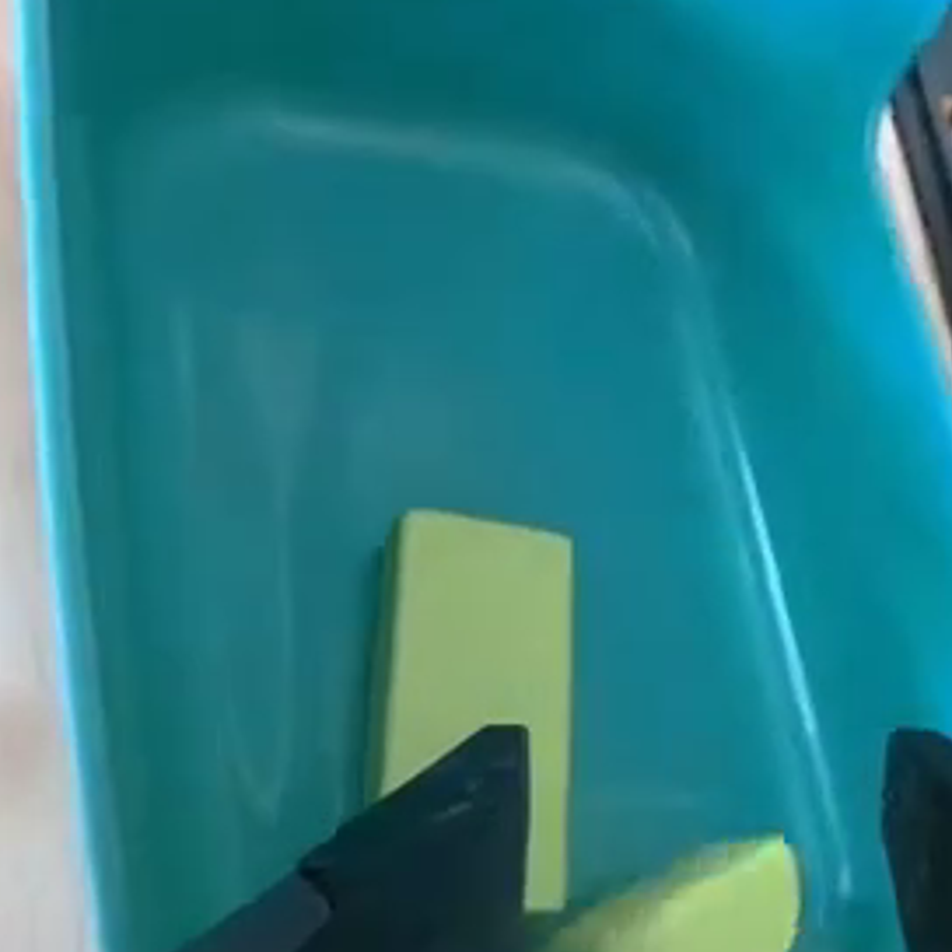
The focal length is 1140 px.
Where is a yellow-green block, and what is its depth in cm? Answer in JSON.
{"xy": [481, 607], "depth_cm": 17.9}
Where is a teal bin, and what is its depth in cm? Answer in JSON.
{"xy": [470, 267], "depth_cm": 22.2}
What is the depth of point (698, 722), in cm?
21.0
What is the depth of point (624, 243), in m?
0.241
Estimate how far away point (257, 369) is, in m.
0.194
